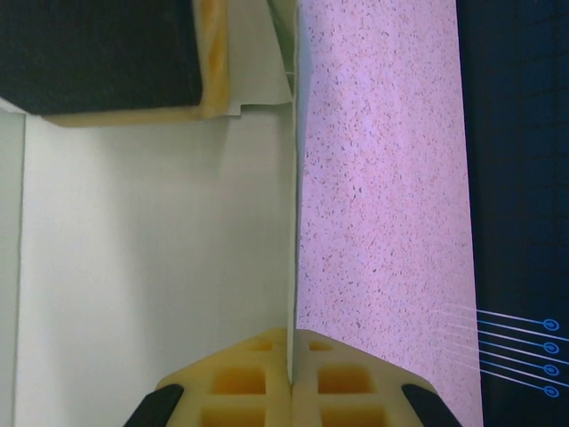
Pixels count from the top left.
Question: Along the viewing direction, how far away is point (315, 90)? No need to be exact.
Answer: The range from the camera to point (315, 90) is 23 centimeters.

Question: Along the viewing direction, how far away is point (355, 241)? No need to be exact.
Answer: The range from the camera to point (355, 241) is 27 centimeters.

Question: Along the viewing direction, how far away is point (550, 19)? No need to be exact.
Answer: The range from the camera to point (550, 19) is 37 centimeters.

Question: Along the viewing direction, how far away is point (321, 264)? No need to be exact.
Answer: The range from the camera to point (321, 264) is 24 centimeters.

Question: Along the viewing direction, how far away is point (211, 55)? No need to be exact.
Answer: The range from the camera to point (211, 55) is 7 centimeters.

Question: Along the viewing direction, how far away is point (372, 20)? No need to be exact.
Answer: The range from the camera to point (372, 20) is 28 centimeters.

